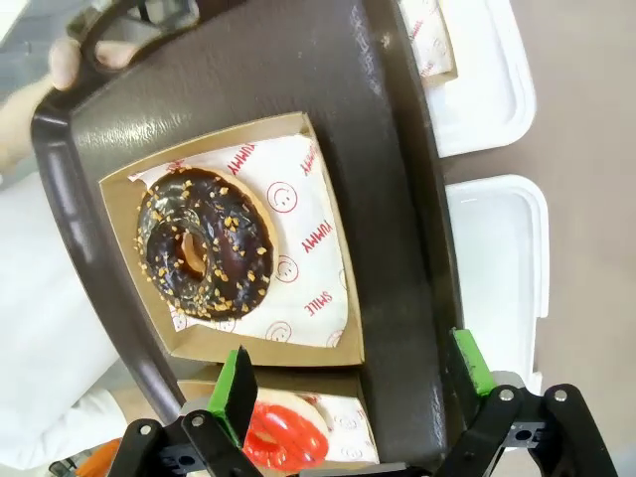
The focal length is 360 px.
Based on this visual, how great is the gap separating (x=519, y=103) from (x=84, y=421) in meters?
0.689

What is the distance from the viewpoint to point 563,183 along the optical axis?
332mm

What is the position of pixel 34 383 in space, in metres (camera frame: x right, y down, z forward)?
(-0.376, 0.186, 0.347)

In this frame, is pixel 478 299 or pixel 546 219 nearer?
pixel 546 219

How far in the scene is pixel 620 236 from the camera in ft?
1.072

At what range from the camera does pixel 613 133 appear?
289 mm

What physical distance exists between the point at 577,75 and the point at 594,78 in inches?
0.88

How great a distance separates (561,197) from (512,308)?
150 mm

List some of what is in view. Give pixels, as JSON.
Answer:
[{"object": "dark tray", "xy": [393, 199]}, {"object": "chocolate donut", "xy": [205, 250]}]

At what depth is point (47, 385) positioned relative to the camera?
0.368 metres

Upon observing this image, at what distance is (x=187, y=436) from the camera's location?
9.2 centimetres

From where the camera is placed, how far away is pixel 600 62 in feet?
0.865

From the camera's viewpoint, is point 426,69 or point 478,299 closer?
point 426,69

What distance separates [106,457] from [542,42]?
12.909 ft

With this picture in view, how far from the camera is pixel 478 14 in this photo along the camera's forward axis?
0.284 m

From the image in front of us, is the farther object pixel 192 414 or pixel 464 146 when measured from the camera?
pixel 464 146

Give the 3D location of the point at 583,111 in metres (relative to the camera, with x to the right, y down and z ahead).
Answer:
(0.288, -0.142, 0.294)

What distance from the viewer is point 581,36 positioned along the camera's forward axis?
10.26 inches
